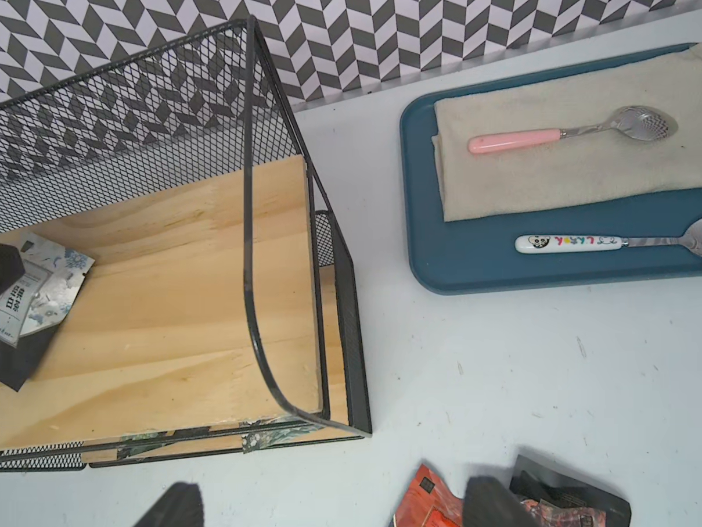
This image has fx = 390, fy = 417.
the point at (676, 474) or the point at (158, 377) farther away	the point at (676, 474)
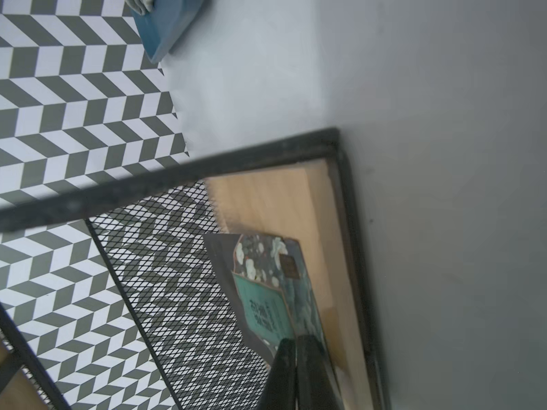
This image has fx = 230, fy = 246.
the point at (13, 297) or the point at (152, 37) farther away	the point at (13, 297)
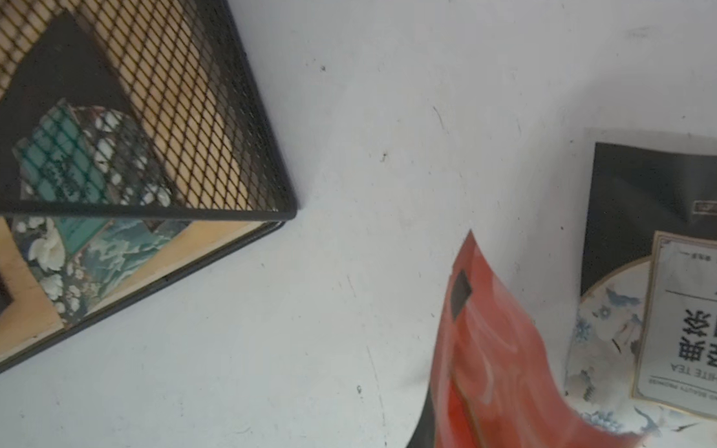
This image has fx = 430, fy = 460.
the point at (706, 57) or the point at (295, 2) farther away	the point at (295, 2)
